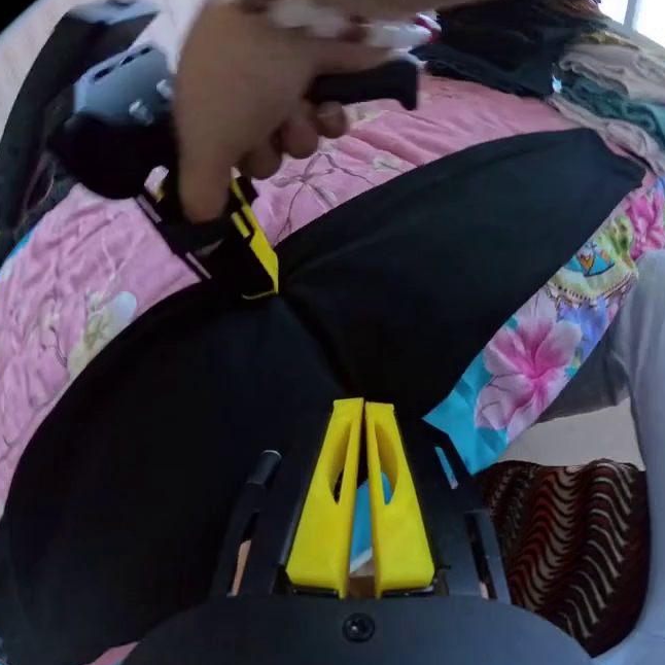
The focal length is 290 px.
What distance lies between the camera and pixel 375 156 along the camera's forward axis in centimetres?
32.6

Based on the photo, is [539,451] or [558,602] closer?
[558,602]

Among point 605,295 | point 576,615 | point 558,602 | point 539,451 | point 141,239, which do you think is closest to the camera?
point 576,615

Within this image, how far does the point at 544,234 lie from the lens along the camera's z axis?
22.1 centimetres

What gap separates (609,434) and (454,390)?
1.02 meters

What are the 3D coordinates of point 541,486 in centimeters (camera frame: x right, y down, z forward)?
(25.8, 17.9, 25.8)

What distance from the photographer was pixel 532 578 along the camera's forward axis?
19.0 cm

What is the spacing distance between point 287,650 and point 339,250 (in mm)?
219

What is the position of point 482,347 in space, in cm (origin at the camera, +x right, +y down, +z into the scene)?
(10.9, 0.7, 19.4)

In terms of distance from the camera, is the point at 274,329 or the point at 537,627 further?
the point at 274,329

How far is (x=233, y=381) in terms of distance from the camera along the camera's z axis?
184 millimetres

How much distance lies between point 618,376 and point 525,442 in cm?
51.8

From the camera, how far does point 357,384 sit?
18.4 centimetres

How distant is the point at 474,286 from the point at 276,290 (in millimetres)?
144

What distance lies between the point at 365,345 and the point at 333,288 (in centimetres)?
4.7

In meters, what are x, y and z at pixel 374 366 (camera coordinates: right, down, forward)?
(0.027, 0.022, 0.187)

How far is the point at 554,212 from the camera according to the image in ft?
0.76

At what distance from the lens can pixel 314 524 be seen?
0.06 metres

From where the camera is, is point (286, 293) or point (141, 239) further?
point (141, 239)

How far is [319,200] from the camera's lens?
288 millimetres

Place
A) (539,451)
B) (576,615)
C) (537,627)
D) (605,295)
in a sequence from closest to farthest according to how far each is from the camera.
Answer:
1. (537,627)
2. (576,615)
3. (605,295)
4. (539,451)

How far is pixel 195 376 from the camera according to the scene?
186 millimetres

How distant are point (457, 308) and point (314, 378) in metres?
0.11
